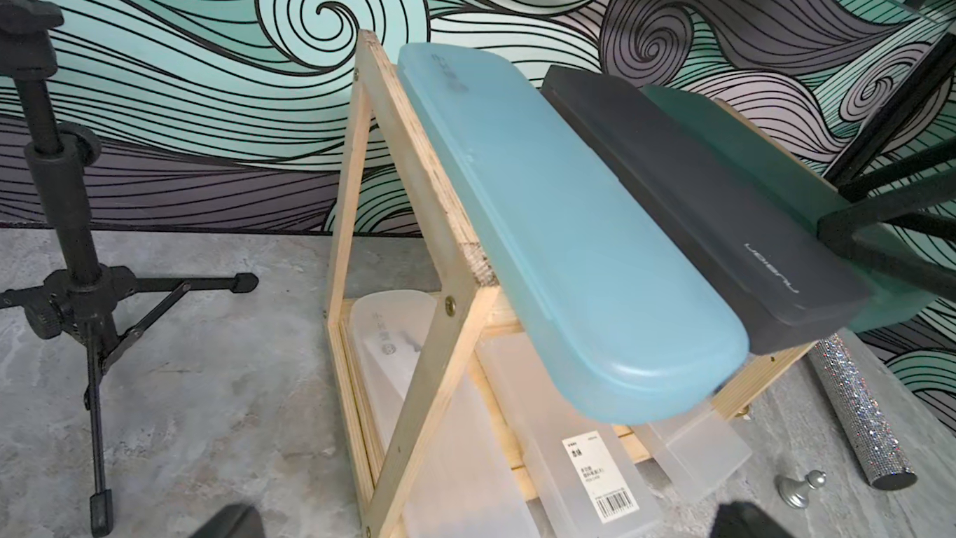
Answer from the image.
1. Tell me the sideways offset of the light teal-blue case at (551, 239) relative to the end effector. Report lengths in centimetres.
right: 2.3 centimetres
2. Lateral offset, tool tip to the black tripod stand at (71, 239) in centimetres?
left: 21.7 centimetres
3. Does the black case at (720, 217) lie on the left-hand or right-hand side of the gripper?
right
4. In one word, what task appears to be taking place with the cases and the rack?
Organizing
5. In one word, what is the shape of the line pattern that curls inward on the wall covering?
Spiral
6. Estimate the distance between the camera and the black tripod stand at (71, 239). Report lengths in centimetres.
24.6 centimetres
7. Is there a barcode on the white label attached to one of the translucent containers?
Yes, there is.
